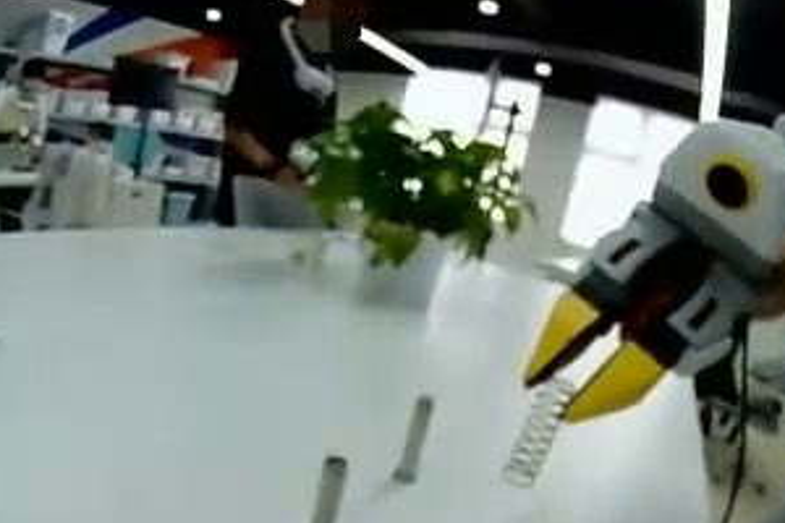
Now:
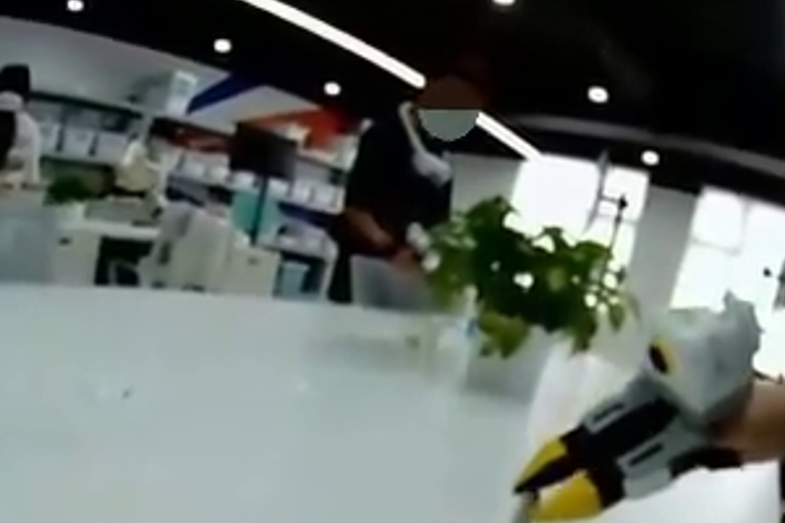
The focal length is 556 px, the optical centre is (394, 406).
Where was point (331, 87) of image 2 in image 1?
[212, 13]
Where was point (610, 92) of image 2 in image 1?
[502, 5]
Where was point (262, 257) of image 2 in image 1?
[146, 189]
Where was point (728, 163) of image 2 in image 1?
[624, 74]
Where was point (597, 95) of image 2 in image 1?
[488, 8]
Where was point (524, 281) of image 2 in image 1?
[413, 186]
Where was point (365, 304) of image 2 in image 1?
[249, 225]
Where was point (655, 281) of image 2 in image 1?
[548, 190]
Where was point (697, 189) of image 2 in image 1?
[592, 99]
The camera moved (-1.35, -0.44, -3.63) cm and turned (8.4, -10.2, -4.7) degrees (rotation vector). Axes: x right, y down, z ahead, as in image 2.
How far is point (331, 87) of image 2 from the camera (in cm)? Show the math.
In image 1: (212, 13)
Lens distortion: too large to triangulate
Estimated depth ~ 506.1 cm
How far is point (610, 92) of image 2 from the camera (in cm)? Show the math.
In image 1: (502, 5)
Lens distortion: too large to triangulate
Estimated depth ~ 385.1 cm
